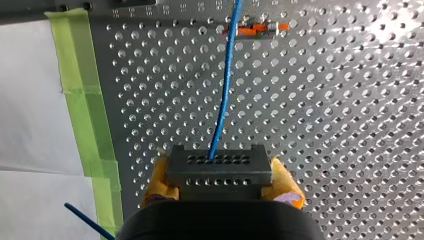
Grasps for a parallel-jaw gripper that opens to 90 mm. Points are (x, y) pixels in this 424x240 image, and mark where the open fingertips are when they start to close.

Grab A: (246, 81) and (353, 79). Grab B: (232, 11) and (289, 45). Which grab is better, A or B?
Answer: B

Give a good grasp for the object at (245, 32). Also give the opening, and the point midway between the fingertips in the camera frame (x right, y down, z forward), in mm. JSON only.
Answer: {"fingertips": [[260, 50], [261, 5]], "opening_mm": 29, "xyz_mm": [33, -69, 207]}

